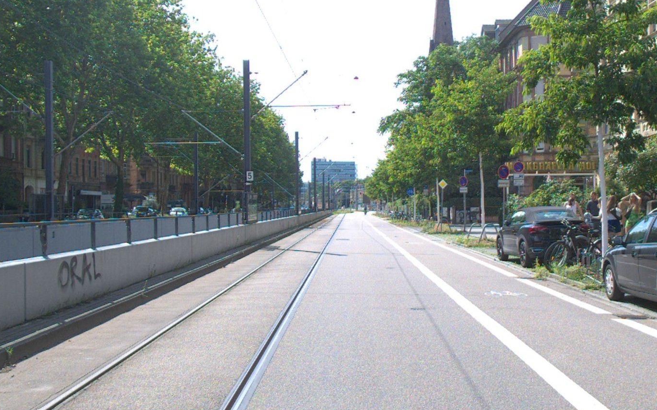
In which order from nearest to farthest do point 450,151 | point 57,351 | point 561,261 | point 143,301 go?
point 57,351
point 143,301
point 561,261
point 450,151

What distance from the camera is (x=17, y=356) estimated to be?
8.00m

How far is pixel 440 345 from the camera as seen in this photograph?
882 centimetres

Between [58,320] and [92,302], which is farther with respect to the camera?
[92,302]

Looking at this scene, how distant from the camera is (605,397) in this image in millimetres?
6245

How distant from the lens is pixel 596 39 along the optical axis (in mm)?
15797

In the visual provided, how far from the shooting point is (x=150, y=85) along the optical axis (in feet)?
179

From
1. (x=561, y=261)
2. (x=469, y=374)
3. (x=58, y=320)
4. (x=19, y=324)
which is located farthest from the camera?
(x=561, y=261)

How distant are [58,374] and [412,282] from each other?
389 inches

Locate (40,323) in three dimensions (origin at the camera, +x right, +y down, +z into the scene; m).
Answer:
(-3.52, 1.38, 9.66)

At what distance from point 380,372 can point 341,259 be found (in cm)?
1622

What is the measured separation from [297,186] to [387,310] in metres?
50.0

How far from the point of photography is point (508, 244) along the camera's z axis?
22.0 m

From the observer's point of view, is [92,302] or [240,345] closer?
[240,345]

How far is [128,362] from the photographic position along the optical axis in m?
8.09

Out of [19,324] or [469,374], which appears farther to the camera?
[19,324]

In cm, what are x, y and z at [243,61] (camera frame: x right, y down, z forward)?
(-341, -553, 3161)

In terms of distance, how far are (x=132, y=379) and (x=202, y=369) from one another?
2.18ft

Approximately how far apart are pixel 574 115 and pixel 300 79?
55.9ft

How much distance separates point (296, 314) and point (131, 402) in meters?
5.12

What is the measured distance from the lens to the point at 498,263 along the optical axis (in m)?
21.8

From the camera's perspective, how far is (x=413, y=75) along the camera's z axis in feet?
245

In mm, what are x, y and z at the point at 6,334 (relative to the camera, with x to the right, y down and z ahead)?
(-3595, 1379, 8855)
